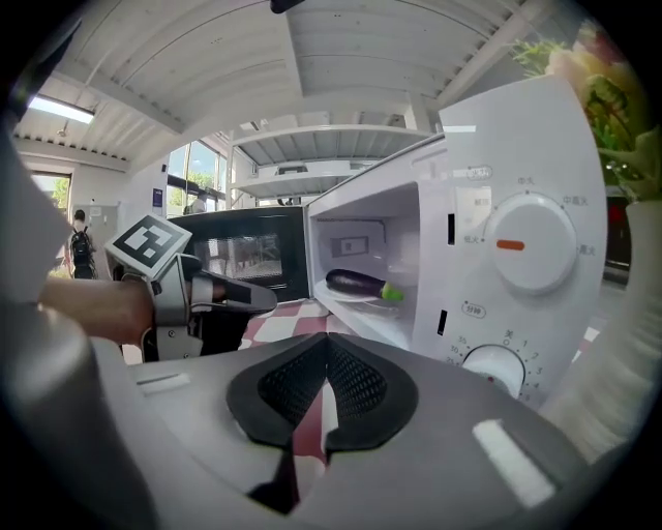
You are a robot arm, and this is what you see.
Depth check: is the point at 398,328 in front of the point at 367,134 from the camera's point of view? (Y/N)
Y

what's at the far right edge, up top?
a bunch of flowers

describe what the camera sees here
A wrist-view shot of a gripper facing an open white microwave with an eggplant inside, with a second gripper on the left and flowers on the right.

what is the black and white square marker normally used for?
It lets a camera track the position and orientation of whatever it's attached to.

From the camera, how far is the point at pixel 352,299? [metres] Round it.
0.25 meters

